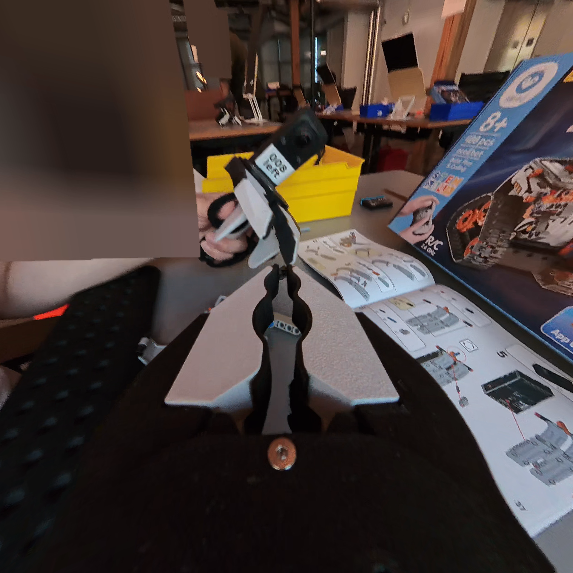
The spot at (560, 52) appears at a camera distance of 178.3 in.
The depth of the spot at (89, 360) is 8.3 in.
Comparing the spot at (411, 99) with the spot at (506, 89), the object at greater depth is the spot at (411, 99).
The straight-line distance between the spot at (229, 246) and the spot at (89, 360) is 6.4 in.
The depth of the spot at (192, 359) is 3.0 in.
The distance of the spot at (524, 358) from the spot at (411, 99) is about 102.6 in.
